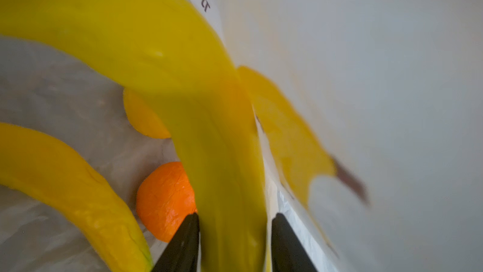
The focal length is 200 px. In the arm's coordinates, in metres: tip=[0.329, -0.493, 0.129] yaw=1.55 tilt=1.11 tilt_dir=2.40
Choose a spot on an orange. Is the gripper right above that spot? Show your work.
Orange: at (166, 198)
Where the gripper would land: (136, 210)
Gap right in the image ≈ 0.013 m
Gap up in the image ≈ 0.007 m
Image right, in the arm's axes = (cos(yaw), sin(yaw)) = (cos(1.55), sin(1.55)) = (0.021, 1.000)
Image up, in the arm's axes = (-sin(yaw), cos(yaw)) = (-1.000, 0.021)
Move = gap right · image right + gap up · image up = 0.013 · (0.021, 1.000) + 0.007 · (-1.000, 0.021) = (-0.007, 0.013) m
New position = tip + move = (0.329, -0.493) + (-0.007, 0.013) = (0.322, -0.480) m
Length of the move = √((-0.007)² + 0.013²) = 0.015 m
Lined up (within 0.02 m)? 0.015 < 0.02, so yes
